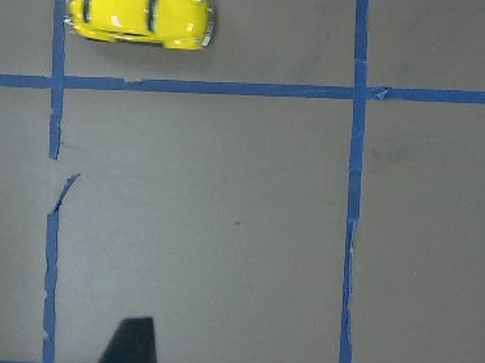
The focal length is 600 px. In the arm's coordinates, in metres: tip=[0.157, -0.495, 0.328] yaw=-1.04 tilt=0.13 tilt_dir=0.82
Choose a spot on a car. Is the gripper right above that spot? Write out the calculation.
Car: at (107, 11)
Going straight down, the gripper lands at: (324, 191)
Gap right in the picture ≈ -0.162 m
Gap up in the picture ≈ 0.144 m
Picture right, in the arm's axes = (cos(yaw), sin(yaw)) = (cos(-1.04), sin(-1.04)) = (0.506, -0.862)
Picture up, in the arm's axes = (-sin(yaw), cos(yaw)) = (0.862, 0.506)
Move = gap right · picture right + gap up · picture up = -0.162 · (0.506, -0.862) + 0.144 · (0.862, 0.506) = (0.042, 0.213) m
Target = tip + move = (0.157, -0.495) + (0.042, 0.213) = (0.199, -0.282) m
Length of the move = √(0.042² + 0.213²) = 0.217 m
Lined up (within 0.02 m)? 0.217 ≥ 0.02, so no
